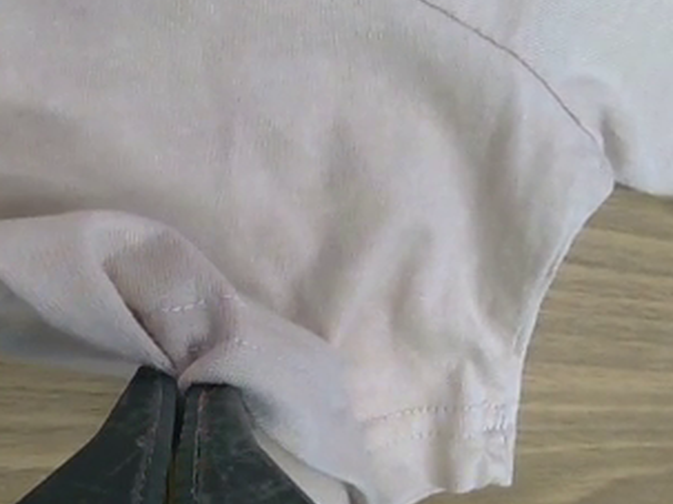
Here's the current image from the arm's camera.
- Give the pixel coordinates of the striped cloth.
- striped cloth not found
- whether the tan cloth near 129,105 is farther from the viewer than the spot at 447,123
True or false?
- false
